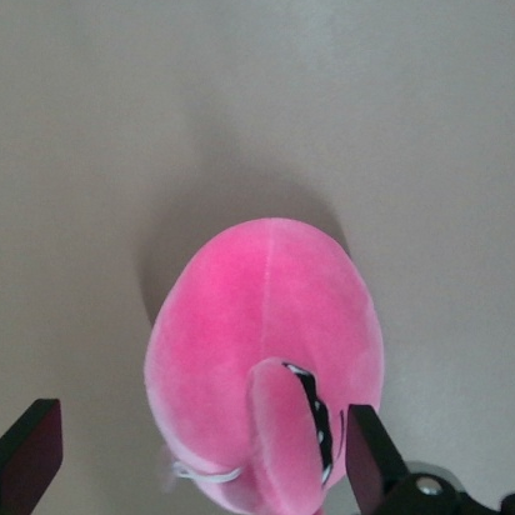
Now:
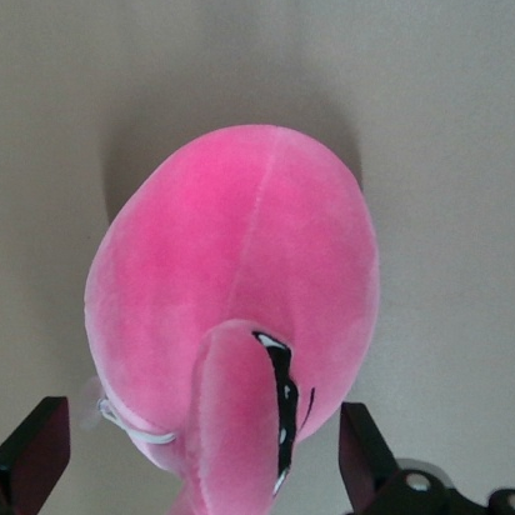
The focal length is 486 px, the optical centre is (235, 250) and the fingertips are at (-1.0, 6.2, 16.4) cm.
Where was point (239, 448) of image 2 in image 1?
[288, 438]
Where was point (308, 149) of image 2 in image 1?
[297, 230]
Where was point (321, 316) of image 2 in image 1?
[334, 351]
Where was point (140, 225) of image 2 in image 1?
[182, 311]
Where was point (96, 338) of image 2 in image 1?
[163, 407]
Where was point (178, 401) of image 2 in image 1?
[238, 439]
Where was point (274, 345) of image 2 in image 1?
[300, 372]
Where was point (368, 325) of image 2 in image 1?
[375, 355]
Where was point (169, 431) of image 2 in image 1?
[236, 467]
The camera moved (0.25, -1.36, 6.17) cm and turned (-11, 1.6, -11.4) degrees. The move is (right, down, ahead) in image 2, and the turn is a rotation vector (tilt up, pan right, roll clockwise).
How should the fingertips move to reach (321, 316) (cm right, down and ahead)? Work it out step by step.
Same point in image 1: (334, 351)
Lens distortion: small
Without the rotation = (334, 351) rotated by (11, -1.6, 11.4) degrees = (306, 272)
Parallax in y = 272 − 316 = -44 px
Pixels from centre = 272 − 250 = 22 px
Depth = (focal length × move down − pixels from centre × move ahead) ÷ parallax = (486 × (-1.36) − 22 × 6.17) ÷ (-44) = (-660.96 − 135.74) ÷ (-44) = -796.7 ÷ (-44) = 18.1 cm
Right of the camera = (x − centre x) × depth ÷ focal length = (321 − 235) × 18.1 ÷ 486 = 3.2 cm
Down from the camera = (y − centre y) × depth ÷ focal length = (316 − 250) × 18.1 ÷ 486 = 2.5 cm
From the fingertips = (right, down, depth) − fingertips = (3.2, 2.5, 18.1) − (-1.0, 6.2, 16.4) = (4.2, -3.7, 1.7) cm
Would the fingertips close on that exact spot? no
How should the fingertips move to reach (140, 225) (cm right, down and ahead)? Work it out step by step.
Same point in image 1: (182, 311)
Lens distortion: small
Without the rotation = (182, 311) rotated by (11, -1.6, 11.4) degrees = (167, 205)
Parallax in x = 167 − 140 = 27 px
Pixels from centre = 167 − 235 = -68 px
Depth = (focal length × move right − pixels from centre × move ahead) ÷ parallax = (486 × 0.25 − (-68) × 6.17) ÷ 27 = (121.5 − (-419.56)) ÷ 27 = 541.06 ÷ 27 = 20.0 cm
Right of the camera = (x − centre x) × depth ÷ focal length = (140 − 235) × 20.0 ÷ 486 = -3.9 cm
Down from the camera = (y − centre y) × depth ÷ focal length = (225 − 250) × 20.0 ÷ 486 = -1.0 cm
From the fingertips = (right, down, depth) − fingertips = (-3.9, -1.0, 20.0) − (-1.0, 6.2, 16.4) = (-2.9, -7.2, 3.6) cm
Would the fingertips close on that exact spot? no
